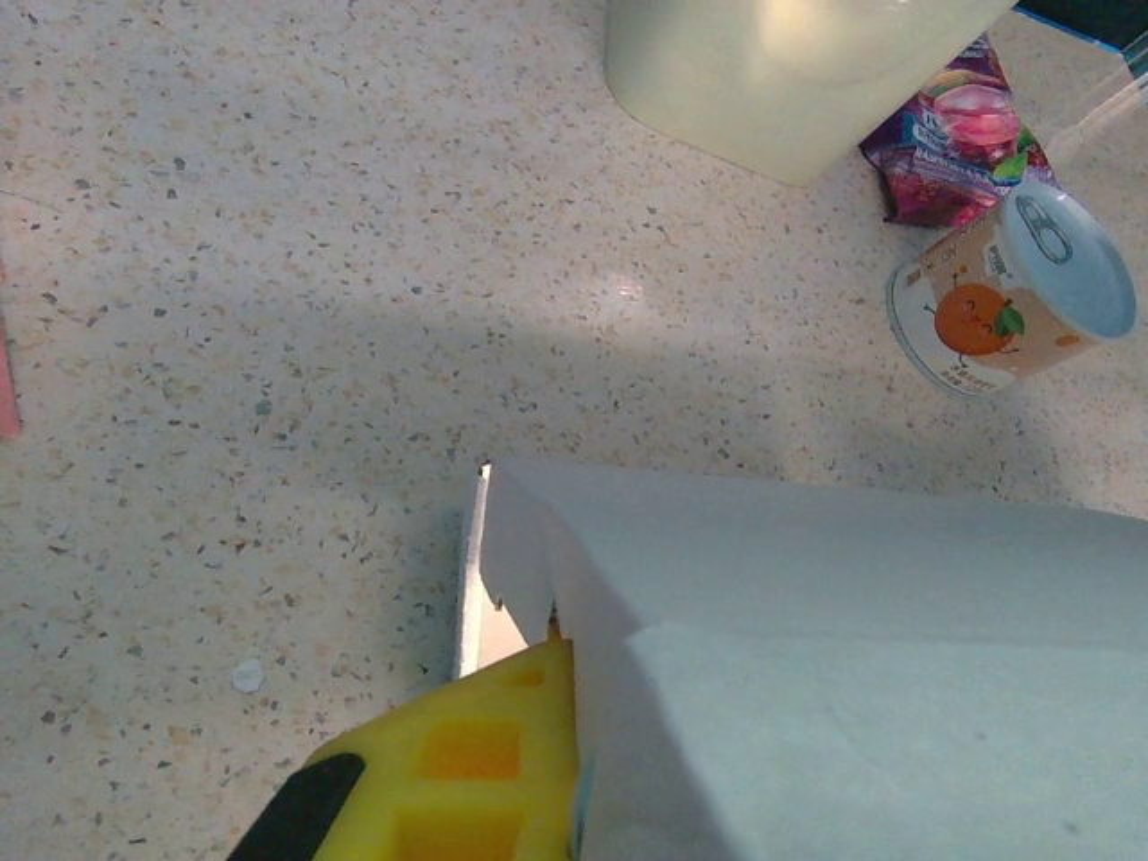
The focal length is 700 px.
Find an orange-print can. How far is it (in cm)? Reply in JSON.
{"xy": [1008, 289], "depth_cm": 27.4}
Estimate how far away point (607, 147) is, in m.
0.29
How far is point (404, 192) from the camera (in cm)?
24.1
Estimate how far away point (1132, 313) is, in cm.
28.7
